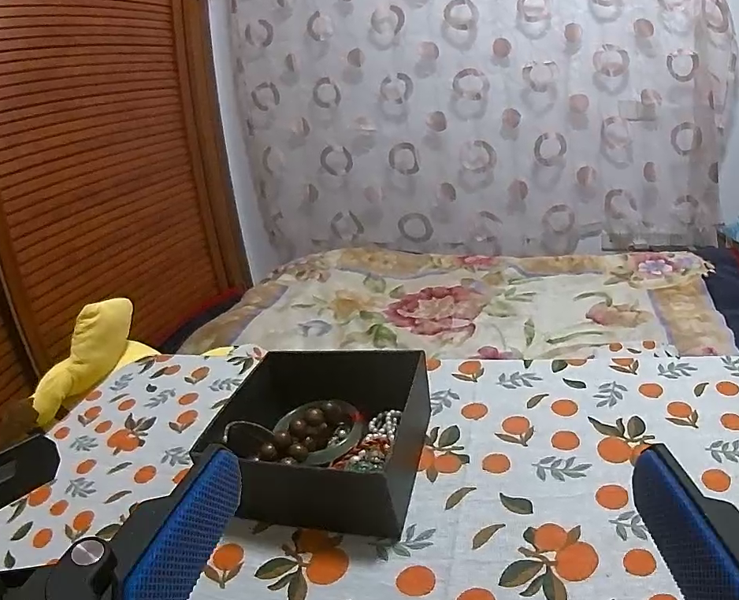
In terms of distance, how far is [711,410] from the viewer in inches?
11.61

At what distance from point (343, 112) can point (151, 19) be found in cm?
116.1

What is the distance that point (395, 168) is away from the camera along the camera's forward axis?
2.163m

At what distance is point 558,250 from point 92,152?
1886 mm

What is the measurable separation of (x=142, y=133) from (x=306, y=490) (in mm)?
1158

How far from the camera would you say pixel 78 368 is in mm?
623

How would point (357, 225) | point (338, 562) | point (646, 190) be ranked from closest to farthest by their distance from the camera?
1. point (338, 562)
2. point (646, 190)
3. point (357, 225)

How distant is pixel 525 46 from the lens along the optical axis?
178.4cm

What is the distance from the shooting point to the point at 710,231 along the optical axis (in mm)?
1770

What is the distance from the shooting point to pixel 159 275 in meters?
1.202

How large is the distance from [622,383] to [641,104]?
6.147ft

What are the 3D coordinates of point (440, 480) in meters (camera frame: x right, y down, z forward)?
(0.044, 0.118, 0.300)

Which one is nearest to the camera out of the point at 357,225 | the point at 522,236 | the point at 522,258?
the point at 522,258

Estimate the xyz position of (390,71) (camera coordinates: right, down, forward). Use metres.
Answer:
(0.068, -1.018, 1.994)

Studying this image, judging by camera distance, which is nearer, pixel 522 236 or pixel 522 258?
pixel 522 258

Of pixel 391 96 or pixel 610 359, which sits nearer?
pixel 610 359

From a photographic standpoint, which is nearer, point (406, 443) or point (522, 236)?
point (406, 443)

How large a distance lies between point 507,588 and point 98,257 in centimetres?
107.4

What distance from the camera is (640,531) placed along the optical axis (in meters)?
0.222

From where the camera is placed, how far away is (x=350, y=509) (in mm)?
257

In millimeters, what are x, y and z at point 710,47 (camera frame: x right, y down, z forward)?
(1396, -1109, 1475)

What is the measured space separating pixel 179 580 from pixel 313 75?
230.9 cm

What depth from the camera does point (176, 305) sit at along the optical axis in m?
1.266
